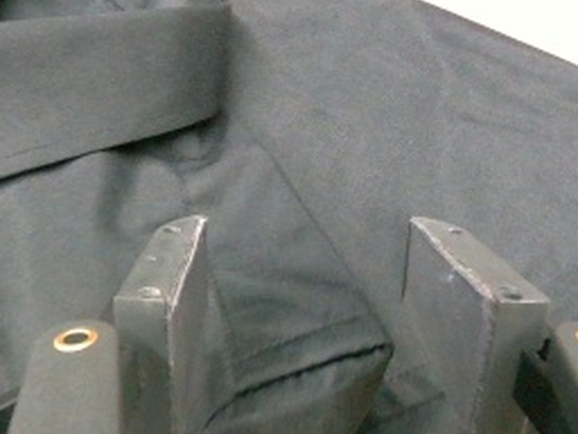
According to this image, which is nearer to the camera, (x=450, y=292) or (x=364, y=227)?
(x=450, y=292)

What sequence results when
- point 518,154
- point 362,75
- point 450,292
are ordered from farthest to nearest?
point 362,75
point 518,154
point 450,292

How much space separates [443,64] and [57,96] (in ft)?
0.491

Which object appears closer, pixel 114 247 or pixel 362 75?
pixel 114 247

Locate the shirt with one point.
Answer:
(294, 367)

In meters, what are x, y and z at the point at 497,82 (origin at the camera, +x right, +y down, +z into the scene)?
(0.082, -0.053, 0.197)

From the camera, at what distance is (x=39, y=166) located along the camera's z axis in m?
0.168

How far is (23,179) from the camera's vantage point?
0.164 metres

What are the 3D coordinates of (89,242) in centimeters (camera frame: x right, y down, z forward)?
(-6.7, 0.9, 16.1)

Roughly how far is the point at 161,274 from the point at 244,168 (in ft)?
0.387

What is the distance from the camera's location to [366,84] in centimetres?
20.5

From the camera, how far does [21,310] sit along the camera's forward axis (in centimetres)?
14.4

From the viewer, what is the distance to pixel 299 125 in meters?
0.200

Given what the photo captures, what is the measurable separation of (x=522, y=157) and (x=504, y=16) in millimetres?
90

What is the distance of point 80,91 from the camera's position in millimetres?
171

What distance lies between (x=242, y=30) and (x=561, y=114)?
0.134 metres

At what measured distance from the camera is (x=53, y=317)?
0.143 meters

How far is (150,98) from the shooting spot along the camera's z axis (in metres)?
0.187
